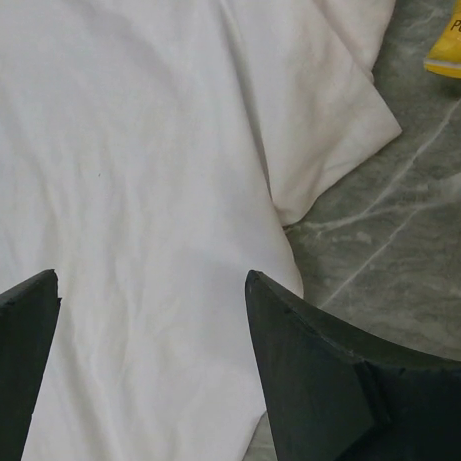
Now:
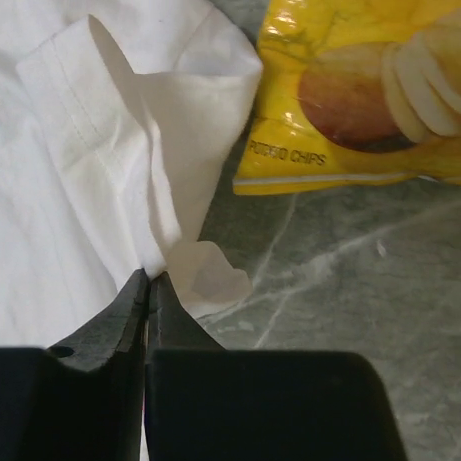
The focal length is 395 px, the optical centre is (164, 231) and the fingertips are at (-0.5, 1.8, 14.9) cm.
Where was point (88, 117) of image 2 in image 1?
out of view
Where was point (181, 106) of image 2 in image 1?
out of view
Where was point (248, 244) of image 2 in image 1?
[389, 152]
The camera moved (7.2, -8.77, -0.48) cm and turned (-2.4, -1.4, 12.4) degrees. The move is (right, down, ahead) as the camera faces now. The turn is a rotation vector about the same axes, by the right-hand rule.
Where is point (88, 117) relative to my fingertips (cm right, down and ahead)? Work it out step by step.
Match in image 1: out of view, so can't triangulate
Depth ≈ 14.4 cm
Right of the camera = (x − centre x) × depth ÷ focal length = (88 − 164) × 14.4 ÷ 395 = -2.8 cm
Down from the camera = (y − centre y) × depth ÷ focal length = (117 − 231) × 14.4 ÷ 395 = -4.2 cm
From the fingertips = (right, down, depth) − fingertips = (-2.8, -4.2, 14.4) − (-0.5, 1.8, 14.9) = (-2.3, -6.0, -0.5) cm
Would the fingertips close on that exact spot? no
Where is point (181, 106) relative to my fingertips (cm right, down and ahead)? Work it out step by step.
Match in image 1: out of view, so can't triangulate
Depth ≈ 15.8 cm
Right of the camera = (x − centre x) × depth ÷ focal length = (181 − 164) × 15.8 ÷ 395 = 0.7 cm
Down from the camera = (y − centre y) × depth ÷ focal length = (106 − 231) × 15.8 ÷ 395 = -5.0 cm
From the fingertips = (right, down, depth) − fingertips = (0.7, -5.0, 15.8) − (-0.5, 1.8, 14.9) = (1.2, -6.8, 0.9) cm
Would the fingertips close on that exact spot? no
